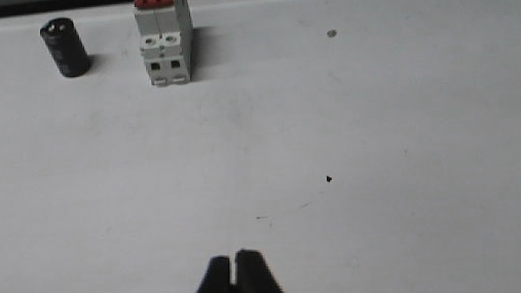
Can I get the width of the black cylinder near <61, 36>?
2.8 centimeters
